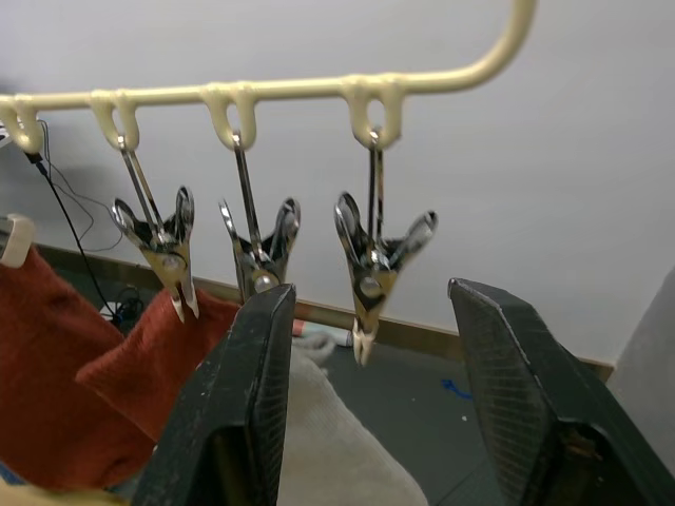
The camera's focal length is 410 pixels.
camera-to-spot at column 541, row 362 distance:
2.6 inches.
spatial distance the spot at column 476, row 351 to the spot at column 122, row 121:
4.9 inches.
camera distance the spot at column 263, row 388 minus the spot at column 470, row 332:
-1.1 inches.
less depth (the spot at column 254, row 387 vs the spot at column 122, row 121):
The spot at column 254, row 387.
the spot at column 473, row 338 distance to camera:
3.6 inches.
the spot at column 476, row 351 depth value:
3.5 inches.
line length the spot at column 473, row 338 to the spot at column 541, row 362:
1.0 inches.
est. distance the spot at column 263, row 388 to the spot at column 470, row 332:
2.0 inches.
